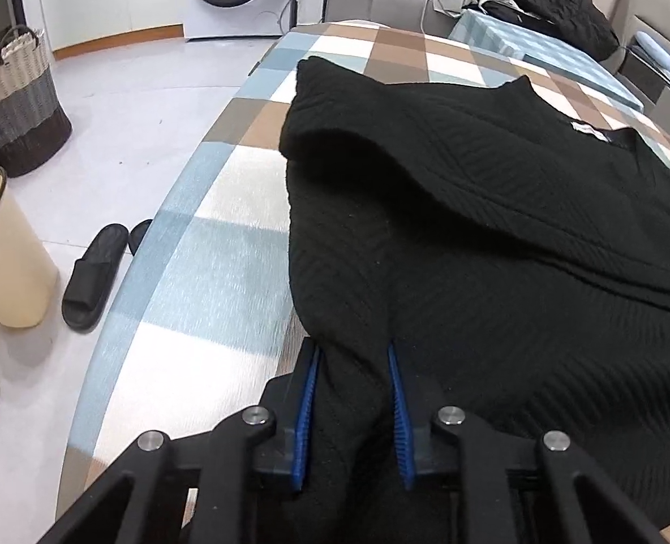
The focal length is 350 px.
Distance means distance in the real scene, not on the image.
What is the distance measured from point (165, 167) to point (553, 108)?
1.098 m

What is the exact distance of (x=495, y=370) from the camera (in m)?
0.141

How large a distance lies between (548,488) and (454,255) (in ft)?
0.433

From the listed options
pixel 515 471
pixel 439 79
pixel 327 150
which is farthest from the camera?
pixel 439 79

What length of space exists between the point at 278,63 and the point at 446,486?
1.315ft

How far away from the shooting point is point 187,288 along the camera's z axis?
173mm

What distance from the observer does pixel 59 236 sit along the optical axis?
83.6cm

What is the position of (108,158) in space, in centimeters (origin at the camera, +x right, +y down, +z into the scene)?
(-84.8, -41.4, 105.2)

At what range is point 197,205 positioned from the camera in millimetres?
206

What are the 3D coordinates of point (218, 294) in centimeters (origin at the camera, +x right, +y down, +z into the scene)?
(-6.0, 1.2, 17.3)

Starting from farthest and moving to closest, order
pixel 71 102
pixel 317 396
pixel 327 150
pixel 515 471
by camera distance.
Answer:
pixel 71 102 > pixel 327 150 > pixel 317 396 > pixel 515 471

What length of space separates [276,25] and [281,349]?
6.854ft

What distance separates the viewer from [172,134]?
113.9 cm

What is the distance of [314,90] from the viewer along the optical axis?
0.500 ft

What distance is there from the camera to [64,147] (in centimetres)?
109.0

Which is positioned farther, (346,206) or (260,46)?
(260,46)

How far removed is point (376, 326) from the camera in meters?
0.130

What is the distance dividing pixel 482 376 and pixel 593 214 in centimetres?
16.4

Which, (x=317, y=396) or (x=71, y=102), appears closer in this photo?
(x=317, y=396)

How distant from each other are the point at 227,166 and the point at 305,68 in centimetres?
9.5

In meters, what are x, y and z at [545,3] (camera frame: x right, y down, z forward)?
(1.057, -1.373, 1.138)

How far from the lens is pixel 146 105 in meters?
1.265
